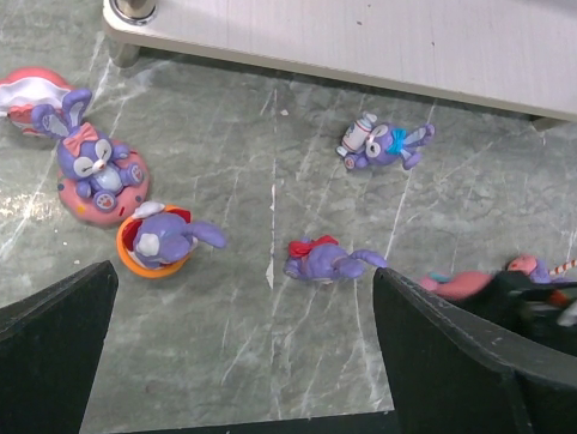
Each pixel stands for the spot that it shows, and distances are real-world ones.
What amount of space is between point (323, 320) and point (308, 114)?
0.592ft

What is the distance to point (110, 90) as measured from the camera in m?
0.348

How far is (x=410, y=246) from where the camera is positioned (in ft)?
1.469

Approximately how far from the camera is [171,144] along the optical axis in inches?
14.28

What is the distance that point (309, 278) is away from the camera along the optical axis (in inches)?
15.53

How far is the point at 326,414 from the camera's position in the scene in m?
0.386

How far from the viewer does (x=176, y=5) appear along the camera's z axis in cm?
31.1

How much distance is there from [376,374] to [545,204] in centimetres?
28.7

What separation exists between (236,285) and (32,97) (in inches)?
7.67

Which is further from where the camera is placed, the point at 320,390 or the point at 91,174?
the point at 320,390

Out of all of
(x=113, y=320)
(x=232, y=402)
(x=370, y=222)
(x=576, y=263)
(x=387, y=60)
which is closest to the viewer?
(x=113, y=320)

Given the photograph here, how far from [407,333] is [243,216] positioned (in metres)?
0.275

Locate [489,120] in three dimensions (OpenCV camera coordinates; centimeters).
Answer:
(21.6, -10.4, 51.8)

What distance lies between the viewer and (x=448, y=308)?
0.356ft

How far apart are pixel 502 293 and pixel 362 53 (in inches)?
8.37

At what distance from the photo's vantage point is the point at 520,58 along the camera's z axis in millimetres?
454

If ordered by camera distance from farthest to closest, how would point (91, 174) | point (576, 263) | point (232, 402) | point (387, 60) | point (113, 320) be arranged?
point (576, 263) > point (387, 60) > point (232, 402) > point (113, 320) > point (91, 174)

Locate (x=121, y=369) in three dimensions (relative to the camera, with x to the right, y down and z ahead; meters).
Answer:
(-0.118, 0.108, 0.324)

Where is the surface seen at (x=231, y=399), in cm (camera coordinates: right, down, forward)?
(-4.4, 14.0, 35.5)

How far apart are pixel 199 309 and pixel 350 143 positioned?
0.619ft

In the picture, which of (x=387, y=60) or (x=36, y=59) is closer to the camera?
(x=36, y=59)

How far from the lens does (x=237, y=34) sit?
328 millimetres

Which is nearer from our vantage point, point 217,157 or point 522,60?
point 217,157
